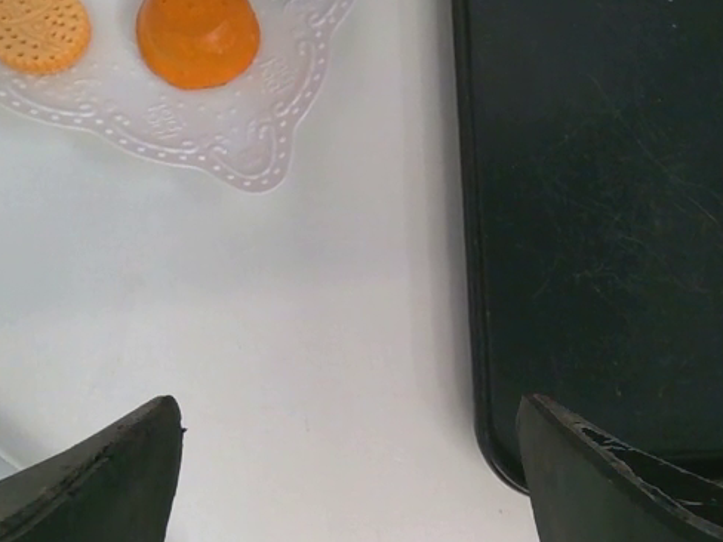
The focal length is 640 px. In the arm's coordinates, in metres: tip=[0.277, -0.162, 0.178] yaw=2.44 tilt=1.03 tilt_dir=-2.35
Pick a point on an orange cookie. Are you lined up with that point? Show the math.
Orange cookie: at (37, 27)
Spot straight below the gripper: (313, 418)
Error right in the image ≈ -0.137 m
Error up in the image ≈ 0.190 m
Image right, in the arm's axes = (cos(yaw), sin(yaw)) = (cos(2.44), sin(2.44)) = (-0.764, 0.645)
Image up, in the arm's axes = (-sin(yaw), cos(yaw)) = (-0.645, -0.764)
Move = error right × image right + error up × image up = -0.137 × (-0.764, 0.645) + 0.190 × (-0.645, -0.764) = (-0.018, -0.234) m
Target = tip + move = (0.277, -0.162) + (-0.018, -0.234) = (0.259, -0.396) m
Distance to move = √((-0.018)² + (-0.234)²) = 0.235 m
Lined up (within 0.02 m)? 0.235 ≥ 0.02, so no
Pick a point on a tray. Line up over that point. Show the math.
Tray: at (652, 317)
Spot straight below the gripper: (313, 418)
Error right in the image ≈ 0.182 m
Error up in the image ≈ 0.052 m
Image right, in the arm's axes = (cos(yaw), sin(yaw)) = (cos(2.44), sin(2.44)) = (-0.764, 0.645)
Image up, in the arm's axes = (-sin(yaw), cos(yaw)) = (-0.645, -0.764)
Move = error right × image right + error up × image up = 0.182 × (-0.764, 0.645) + 0.052 × (-0.645, -0.764) = (-0.173, 0.078) m
Target = tip + move = (0.277, -0.162) + (-0.173, 0.078) = (0.104, -0.084) m
Distance to move = √((-0.173)² + 0.078²) = 0.190 m
Lined up to begin with (within 0.02 m)? 0.190 ≥ 0.02, so no
